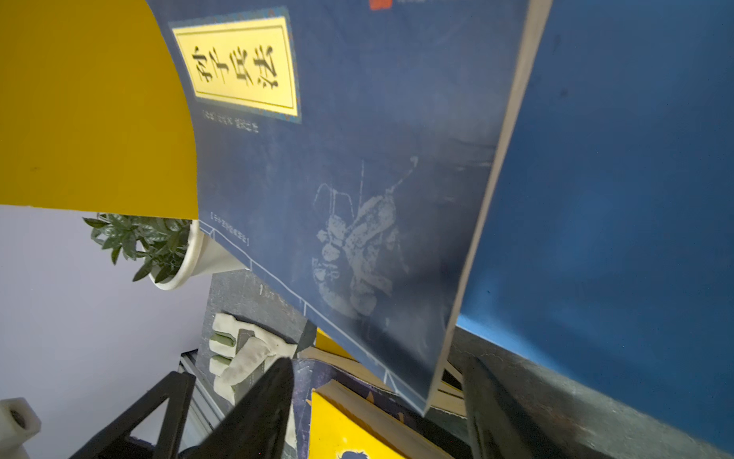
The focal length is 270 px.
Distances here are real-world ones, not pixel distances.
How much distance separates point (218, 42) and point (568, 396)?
0.324 meters

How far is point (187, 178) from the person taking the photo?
195 mm

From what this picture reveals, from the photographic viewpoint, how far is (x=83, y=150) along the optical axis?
0.153 metres

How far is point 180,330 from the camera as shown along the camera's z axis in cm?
59.2

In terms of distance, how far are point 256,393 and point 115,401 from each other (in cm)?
71.1

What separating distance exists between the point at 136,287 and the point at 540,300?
631 mm

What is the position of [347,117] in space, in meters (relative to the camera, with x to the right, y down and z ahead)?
(-0.007, -0.037, 0.094)

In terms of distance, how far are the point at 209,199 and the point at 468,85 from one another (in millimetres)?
187

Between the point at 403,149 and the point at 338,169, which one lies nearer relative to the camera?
the point at 403,149

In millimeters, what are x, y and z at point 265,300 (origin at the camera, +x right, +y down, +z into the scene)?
(-166, 108, 448)

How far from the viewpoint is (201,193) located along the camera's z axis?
7.83 inches

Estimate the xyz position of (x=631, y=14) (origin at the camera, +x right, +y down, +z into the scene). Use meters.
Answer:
(0.096, -0.073, 0.091)

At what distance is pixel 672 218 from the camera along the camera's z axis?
8.5 centimetres

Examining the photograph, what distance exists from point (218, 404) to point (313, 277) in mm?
537

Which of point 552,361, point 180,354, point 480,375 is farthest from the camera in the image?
point 180,354

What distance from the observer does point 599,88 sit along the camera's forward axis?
96mm

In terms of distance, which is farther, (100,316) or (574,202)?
(100,316)

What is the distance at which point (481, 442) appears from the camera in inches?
3.20

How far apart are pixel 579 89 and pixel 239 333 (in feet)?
1.725

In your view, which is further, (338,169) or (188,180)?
(188,180)

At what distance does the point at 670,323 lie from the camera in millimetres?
84

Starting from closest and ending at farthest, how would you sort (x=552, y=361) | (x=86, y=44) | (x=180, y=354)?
1. (x=552, y=361)
2. (x=86, y=44)
3. (x=180, y=354)

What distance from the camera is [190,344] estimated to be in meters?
0.621
